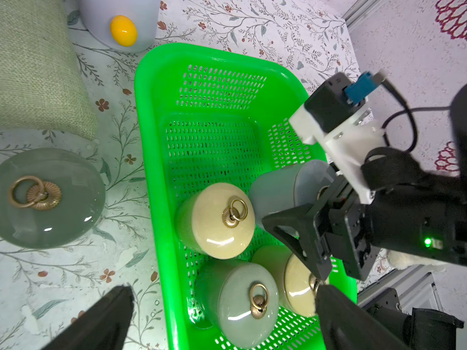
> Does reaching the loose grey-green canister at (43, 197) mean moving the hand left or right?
left
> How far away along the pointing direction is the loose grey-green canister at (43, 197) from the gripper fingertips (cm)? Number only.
7.0
